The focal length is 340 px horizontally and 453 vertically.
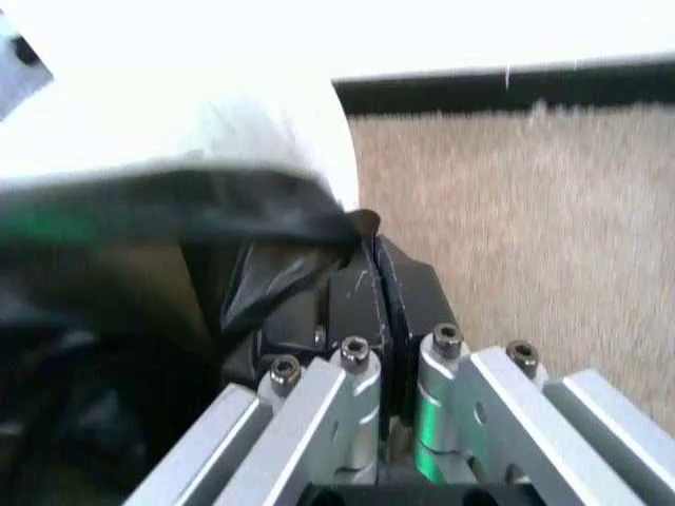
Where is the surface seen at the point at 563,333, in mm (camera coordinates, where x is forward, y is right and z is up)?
(342, 233, -60)

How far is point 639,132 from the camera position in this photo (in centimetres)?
41.1

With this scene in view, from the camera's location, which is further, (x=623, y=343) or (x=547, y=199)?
(x=547, y=199)

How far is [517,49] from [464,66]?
62mm

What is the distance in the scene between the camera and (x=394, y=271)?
110mm

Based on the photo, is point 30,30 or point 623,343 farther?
point 30,30

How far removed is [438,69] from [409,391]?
1.456 feet

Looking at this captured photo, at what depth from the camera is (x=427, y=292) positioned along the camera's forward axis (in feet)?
0.340

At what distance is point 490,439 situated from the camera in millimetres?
72

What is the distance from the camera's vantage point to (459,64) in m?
0.450

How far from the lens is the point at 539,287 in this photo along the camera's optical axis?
366mm

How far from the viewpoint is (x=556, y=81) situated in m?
0.430

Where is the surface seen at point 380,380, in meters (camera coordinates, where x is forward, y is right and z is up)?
(0.085, 0.012, -0.023)

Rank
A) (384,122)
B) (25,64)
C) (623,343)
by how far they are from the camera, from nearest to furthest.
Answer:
(623,343), (384,122), (25,64)

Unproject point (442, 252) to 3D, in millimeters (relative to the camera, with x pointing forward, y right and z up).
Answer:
(409, 130, 2)

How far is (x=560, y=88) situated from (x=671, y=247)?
0.184 metres

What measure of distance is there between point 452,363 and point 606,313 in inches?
14.09

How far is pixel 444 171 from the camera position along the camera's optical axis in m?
0.454

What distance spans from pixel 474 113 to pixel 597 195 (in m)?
0.169

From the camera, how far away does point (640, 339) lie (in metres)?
0.325

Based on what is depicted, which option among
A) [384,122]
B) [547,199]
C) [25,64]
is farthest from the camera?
[25,64]

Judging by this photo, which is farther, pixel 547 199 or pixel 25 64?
pixel 25 64

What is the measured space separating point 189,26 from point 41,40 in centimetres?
30.3
